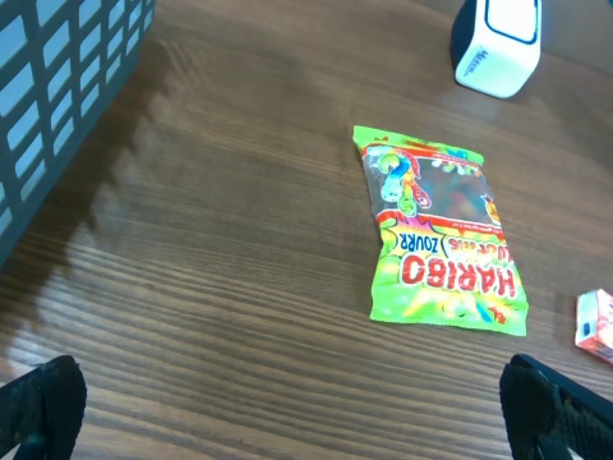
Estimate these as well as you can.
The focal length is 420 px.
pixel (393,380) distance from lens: 0.29 metres
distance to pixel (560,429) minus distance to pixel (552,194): -0.38 metres
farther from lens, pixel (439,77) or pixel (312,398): Pixel (439,77)
